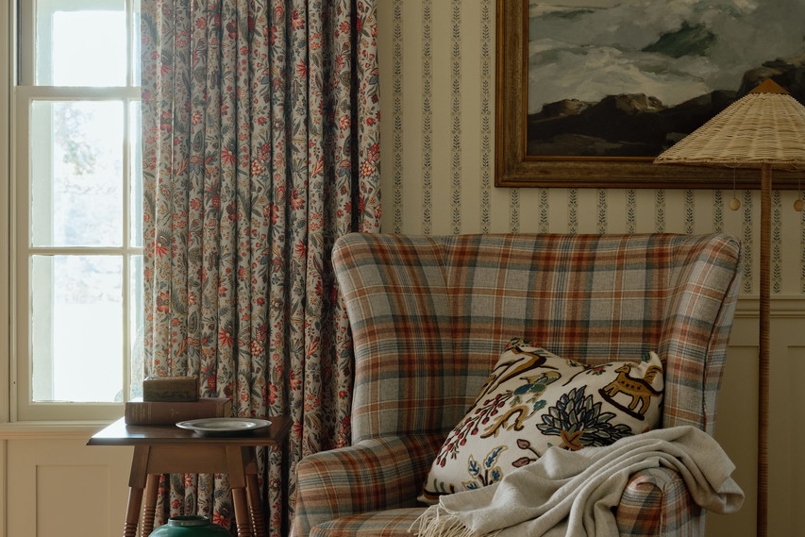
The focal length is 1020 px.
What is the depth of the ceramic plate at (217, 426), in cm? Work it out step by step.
Edges: (176, 427), (271, 422)
True span ≈ 21.8 cm
Apparent span = sqrt((271 - 176)^2 + (427 - 422)^2) = 95 px
Distance from the camera = focal length * true span / apparent span = 1020 * 21.8 / 95 = 234.1 cm
